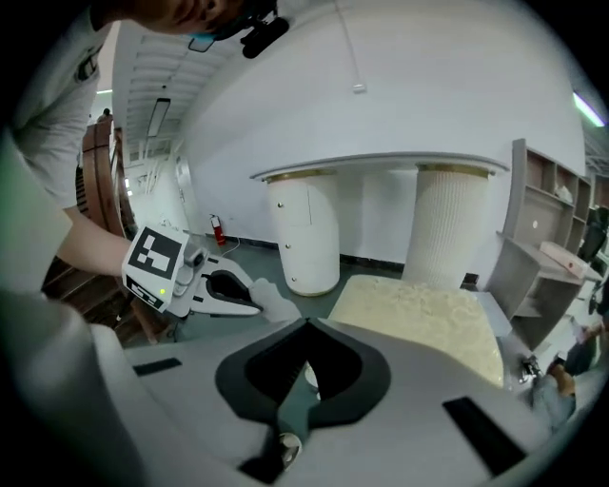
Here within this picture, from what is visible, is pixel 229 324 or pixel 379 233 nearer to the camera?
pixel 229 324

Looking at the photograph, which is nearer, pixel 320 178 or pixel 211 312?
pixel 211 312

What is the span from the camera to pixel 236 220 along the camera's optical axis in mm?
1872

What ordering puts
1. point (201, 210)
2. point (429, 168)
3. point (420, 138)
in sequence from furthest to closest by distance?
1. point (201, 210)
2. point (420, 138)
3. point (429, 168)

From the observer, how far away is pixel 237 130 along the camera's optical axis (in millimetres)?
1282

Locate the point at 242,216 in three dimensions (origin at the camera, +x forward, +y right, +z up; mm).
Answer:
(1771, -862, 390)

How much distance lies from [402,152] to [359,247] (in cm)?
84.5

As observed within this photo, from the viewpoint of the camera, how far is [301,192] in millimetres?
644

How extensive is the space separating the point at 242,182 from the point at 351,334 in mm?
1854

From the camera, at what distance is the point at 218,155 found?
1592mm

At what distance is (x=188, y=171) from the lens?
2.199 meters

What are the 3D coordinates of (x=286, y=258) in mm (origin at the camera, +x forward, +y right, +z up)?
(837, -123, -73)

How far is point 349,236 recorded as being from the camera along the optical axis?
1.122m

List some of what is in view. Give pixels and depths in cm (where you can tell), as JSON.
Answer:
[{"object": "ribbed white column", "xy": [445, 223]}, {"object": "smooth white column", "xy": [303, 228], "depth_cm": 72.0}]

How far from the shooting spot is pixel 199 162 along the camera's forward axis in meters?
1.891

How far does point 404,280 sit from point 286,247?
0.637 meters

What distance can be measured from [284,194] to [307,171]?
0.156 metres

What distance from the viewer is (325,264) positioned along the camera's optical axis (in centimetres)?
84.6
